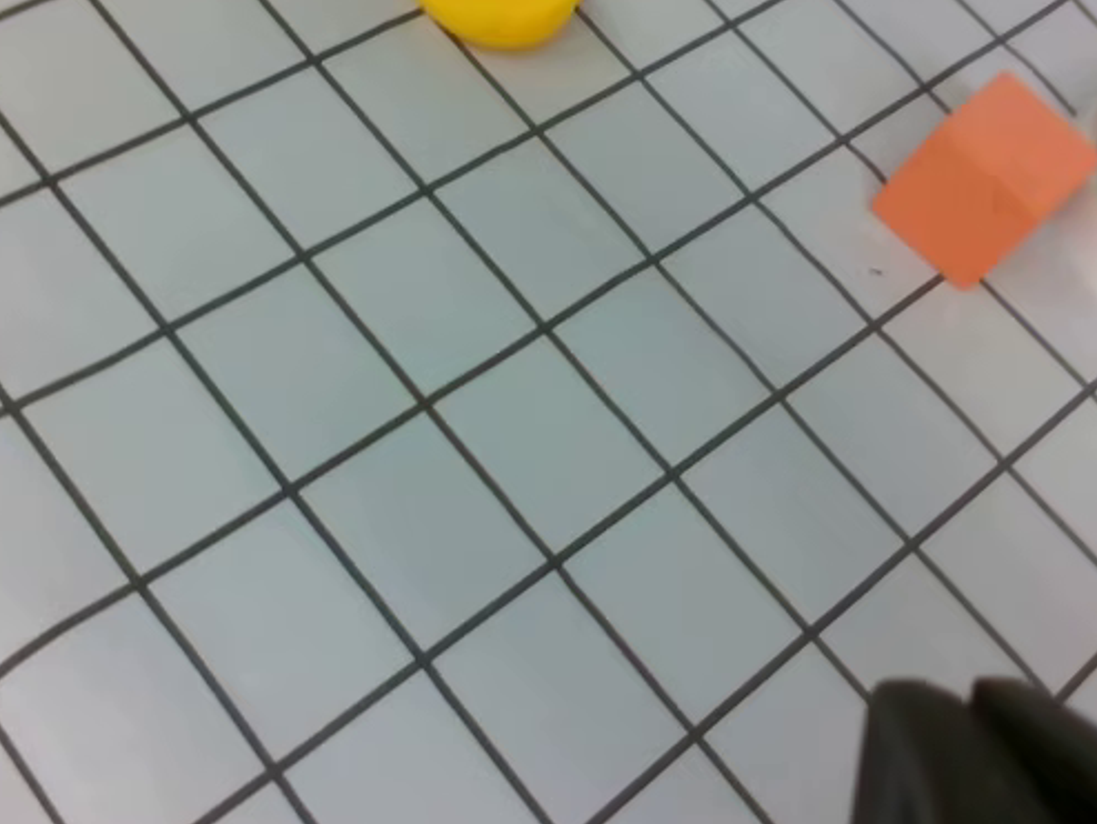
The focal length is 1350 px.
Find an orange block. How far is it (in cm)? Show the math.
Pixel: (998, 167)
Edge pixels: (937, 131), (1033, 227)
Span in the image = √((1033 - 937)² + (227 - 131)²) = 136 px
Physical span ≈ 3.5 cm
Distance from the camera = focal length · physical span / span in the image = 1350 · 3.5 / 136 = 34.7 cm
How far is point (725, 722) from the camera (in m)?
0.300
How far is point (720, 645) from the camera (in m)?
0.309
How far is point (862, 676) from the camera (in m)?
0.315
